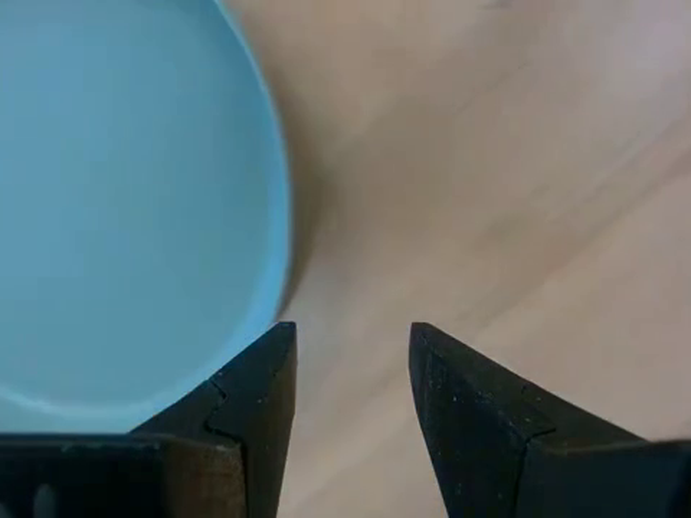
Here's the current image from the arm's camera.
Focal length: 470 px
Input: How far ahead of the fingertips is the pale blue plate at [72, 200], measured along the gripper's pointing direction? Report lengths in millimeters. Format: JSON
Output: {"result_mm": 64}
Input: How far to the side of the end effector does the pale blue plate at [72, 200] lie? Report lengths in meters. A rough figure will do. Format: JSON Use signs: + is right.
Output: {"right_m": -0.10}
